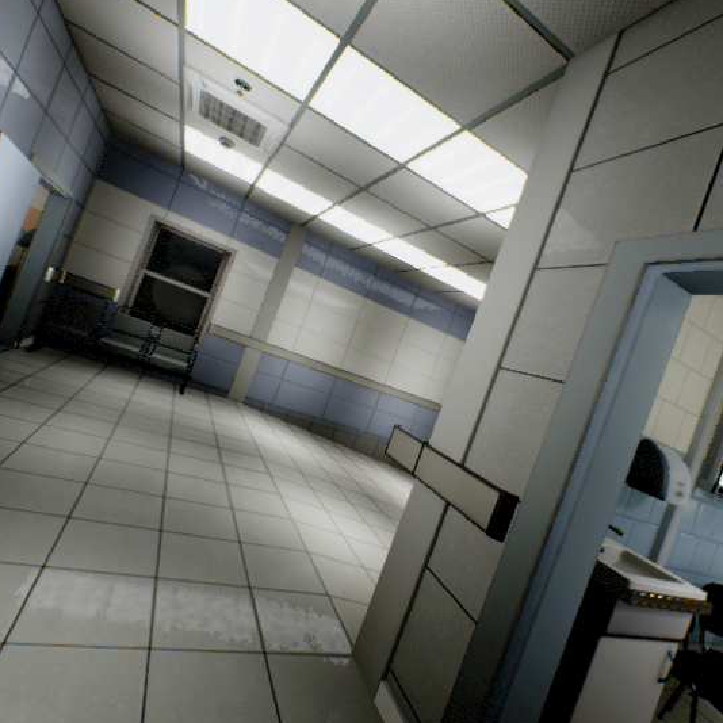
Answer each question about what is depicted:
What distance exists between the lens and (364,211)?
18.8ft

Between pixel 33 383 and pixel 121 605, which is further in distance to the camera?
pixel 33 383

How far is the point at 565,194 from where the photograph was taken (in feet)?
6.47

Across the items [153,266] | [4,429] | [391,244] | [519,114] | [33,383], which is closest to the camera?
[519,114]

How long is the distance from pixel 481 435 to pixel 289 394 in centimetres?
644

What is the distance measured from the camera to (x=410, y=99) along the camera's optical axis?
10.0 feet

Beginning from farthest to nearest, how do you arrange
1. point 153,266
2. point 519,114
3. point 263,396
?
1. point 263,396
2. point 153,266
3. point 519,114

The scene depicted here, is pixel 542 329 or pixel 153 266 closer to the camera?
pixel 542 329

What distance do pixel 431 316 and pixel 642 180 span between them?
291 inches

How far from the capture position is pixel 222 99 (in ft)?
13.2

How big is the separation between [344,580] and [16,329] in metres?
5.48

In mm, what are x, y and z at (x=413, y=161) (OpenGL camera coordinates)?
(485, 1826, -3934)

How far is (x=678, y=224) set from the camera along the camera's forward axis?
143cm

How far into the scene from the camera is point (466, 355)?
2.20m

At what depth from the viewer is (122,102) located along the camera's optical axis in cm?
517

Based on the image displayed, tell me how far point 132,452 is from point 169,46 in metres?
3.39

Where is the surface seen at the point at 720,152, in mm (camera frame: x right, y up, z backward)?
(1188, 691, -1381)

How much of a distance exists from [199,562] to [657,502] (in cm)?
284

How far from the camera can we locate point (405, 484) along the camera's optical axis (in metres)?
7.79

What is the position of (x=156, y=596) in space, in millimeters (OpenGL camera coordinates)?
(-998, -1149, -2167)

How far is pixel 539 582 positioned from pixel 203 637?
1.52 m

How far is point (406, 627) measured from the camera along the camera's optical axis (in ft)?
6.48

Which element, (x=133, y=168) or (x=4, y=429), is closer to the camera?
(x=4, y=429)
